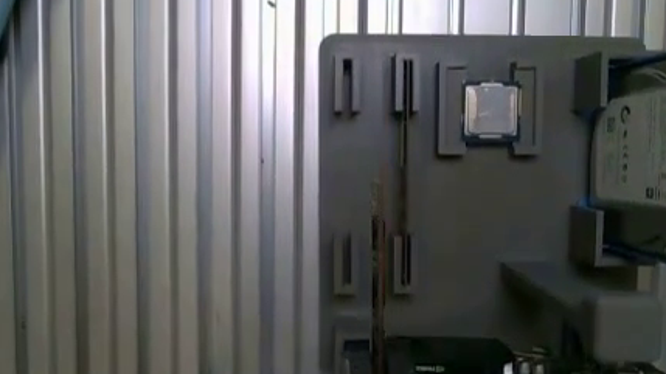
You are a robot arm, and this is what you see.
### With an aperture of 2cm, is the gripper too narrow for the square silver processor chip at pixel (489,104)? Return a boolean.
true

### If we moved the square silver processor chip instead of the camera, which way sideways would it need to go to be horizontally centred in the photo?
left

